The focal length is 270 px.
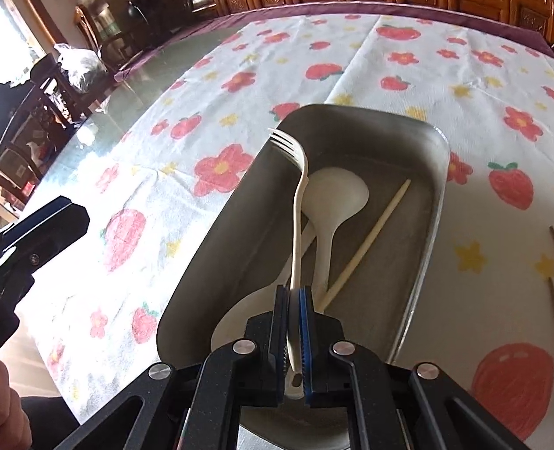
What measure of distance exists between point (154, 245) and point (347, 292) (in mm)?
183

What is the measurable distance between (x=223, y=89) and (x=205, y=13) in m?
1.376

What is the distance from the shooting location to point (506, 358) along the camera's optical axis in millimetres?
110

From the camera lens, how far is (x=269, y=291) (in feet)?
0.585

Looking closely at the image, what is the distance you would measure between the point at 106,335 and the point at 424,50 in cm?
53.9

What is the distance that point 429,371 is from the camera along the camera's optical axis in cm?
6.2

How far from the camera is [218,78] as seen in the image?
395mm

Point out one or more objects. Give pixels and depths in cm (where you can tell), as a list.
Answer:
- metal tray [426, 240]
- white fork [297, 232]
- white spoon [334, 205]: 18.3 cm
- pale chopstick [365, 248]: 17.7 cm

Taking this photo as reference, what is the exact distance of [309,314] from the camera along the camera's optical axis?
0.321ft

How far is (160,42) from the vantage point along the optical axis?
3.985 ft

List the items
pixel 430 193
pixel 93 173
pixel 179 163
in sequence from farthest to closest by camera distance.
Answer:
pixel 93 173
pixel 179 163
pixel 430 193

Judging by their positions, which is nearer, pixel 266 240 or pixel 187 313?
pixel 187 313

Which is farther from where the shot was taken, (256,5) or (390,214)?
(256,5)

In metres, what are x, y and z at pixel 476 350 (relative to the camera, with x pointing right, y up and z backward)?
(0.125, -0.080, -0.122)

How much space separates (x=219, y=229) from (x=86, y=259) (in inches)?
9.15

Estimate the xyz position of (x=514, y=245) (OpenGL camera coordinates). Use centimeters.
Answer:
(17.7, -1.5, -14.3)

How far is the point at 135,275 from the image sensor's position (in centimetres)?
23.3

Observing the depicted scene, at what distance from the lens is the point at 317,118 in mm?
198
